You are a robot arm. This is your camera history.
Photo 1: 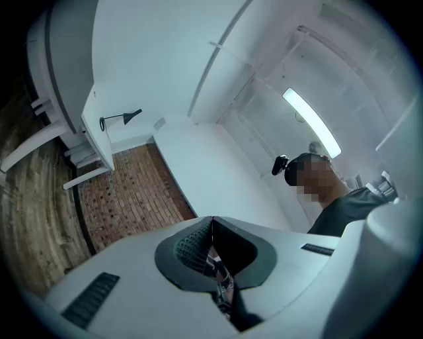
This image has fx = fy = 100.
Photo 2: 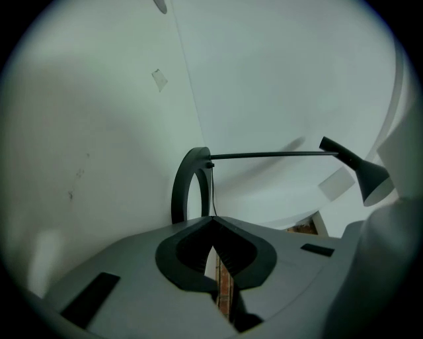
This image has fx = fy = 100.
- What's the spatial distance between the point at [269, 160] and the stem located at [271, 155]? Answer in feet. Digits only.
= 0.5
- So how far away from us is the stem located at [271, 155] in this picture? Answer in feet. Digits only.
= 0.6
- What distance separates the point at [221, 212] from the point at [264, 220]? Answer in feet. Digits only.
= 0.7
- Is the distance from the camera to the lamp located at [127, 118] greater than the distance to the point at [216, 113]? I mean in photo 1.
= No.
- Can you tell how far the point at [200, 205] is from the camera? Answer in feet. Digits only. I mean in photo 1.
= 3.8
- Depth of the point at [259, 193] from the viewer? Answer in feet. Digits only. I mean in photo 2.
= 1.5
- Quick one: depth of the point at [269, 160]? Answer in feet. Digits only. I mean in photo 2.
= 1.0
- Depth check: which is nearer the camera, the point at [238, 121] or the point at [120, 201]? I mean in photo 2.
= point at [120, 201]
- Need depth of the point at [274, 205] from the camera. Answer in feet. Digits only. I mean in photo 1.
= 5.7
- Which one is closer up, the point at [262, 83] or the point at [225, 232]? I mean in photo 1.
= point at [225, 232]
